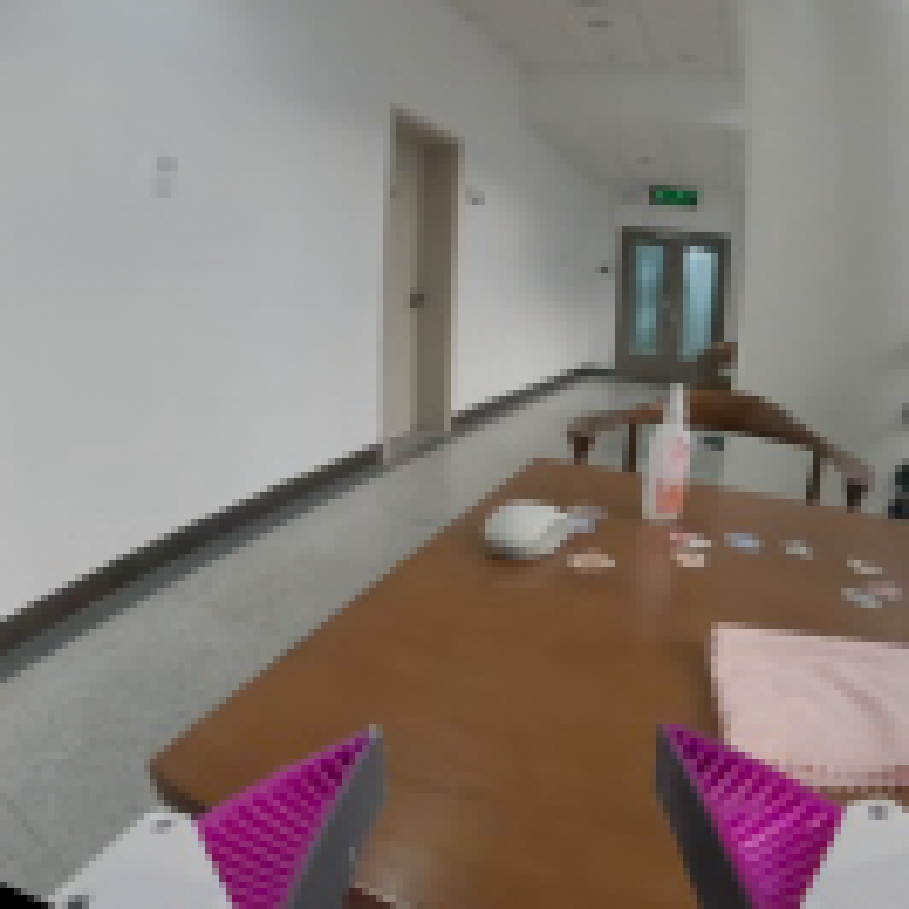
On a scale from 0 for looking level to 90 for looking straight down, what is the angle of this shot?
Approx. 14 deg.

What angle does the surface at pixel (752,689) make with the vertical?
Approx. 89 deg.

